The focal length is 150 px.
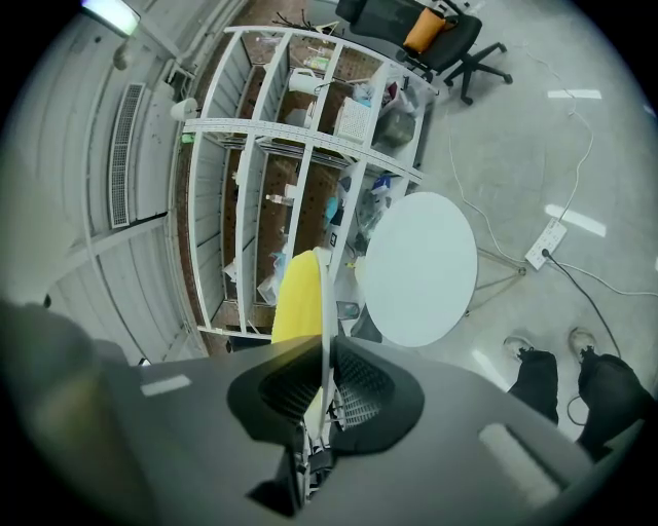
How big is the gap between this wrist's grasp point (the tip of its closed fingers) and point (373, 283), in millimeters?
533

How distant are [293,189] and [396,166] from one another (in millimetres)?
829

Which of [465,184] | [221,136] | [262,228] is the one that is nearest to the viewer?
[465,184]

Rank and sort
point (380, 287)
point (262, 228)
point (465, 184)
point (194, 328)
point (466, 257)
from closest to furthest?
point (466, 257) < point (380, 287) < point (465, 184) < point (262, 228) < point (194, 328)

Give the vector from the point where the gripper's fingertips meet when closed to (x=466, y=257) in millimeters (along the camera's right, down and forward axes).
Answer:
(291, -60, 162)

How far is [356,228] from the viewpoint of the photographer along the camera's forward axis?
1.77 m

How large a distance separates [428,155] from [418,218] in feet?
3.85

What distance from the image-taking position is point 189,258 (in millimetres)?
1631

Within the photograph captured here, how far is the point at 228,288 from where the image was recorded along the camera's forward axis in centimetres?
188.1

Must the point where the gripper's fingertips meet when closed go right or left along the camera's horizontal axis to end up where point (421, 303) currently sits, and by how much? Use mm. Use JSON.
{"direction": "right", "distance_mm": 249}

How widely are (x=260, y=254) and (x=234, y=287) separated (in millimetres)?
622

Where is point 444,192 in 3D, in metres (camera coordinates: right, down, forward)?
(0.826, -0.497, 0.934)

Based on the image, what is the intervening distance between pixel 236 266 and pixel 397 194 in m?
1.48

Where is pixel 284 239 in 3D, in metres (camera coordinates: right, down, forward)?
(-0.562, -0.252, 1.815)

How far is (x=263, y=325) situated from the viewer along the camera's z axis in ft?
7.55

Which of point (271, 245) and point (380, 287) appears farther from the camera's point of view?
point (271, 245)

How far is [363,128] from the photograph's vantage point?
3.106 ft

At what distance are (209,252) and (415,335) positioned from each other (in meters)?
1.81

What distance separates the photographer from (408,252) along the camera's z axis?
0.45 m

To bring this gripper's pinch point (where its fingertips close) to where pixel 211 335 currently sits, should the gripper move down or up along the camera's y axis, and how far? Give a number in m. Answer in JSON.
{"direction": "down", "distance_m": 1.317}

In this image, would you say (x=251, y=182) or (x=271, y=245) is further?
(x=271, y=245)

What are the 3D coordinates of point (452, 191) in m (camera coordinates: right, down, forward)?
(0.844, -0.481, 0.867)

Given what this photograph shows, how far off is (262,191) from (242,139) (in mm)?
589

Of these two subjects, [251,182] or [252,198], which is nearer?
[251,182]

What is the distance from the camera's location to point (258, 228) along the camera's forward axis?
1641 millimetres

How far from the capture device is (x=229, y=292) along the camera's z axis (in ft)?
6.26

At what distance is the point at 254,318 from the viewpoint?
7.286 ft
